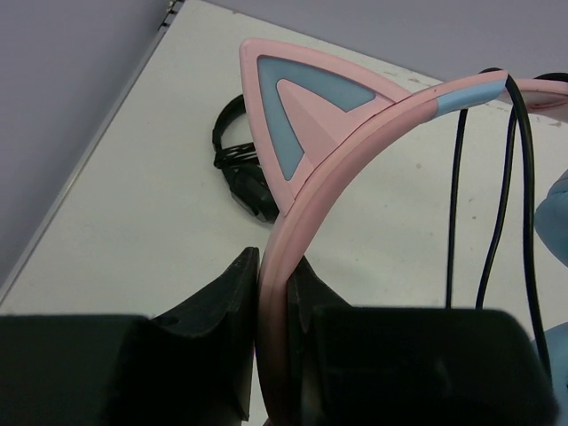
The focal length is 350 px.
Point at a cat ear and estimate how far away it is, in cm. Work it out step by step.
Position in the image: (308, 98)
Opposite edges: (242, 44), (338, 145)
Apparent size = √((338 - 242)² + (145 - 44)²) = 139 px
True size ≈ 4.1 cm
Distance from the camera = focal length · true size / apparent size = 350 · 4.1 / 139 = 10.3 cm
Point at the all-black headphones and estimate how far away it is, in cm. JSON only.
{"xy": [237, 161], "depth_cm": 47.2}
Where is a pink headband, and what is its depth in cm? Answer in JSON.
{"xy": [324, 114], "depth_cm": 10.6}
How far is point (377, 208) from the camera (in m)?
0.506
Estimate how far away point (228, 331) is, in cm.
7.2
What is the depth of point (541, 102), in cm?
12.5
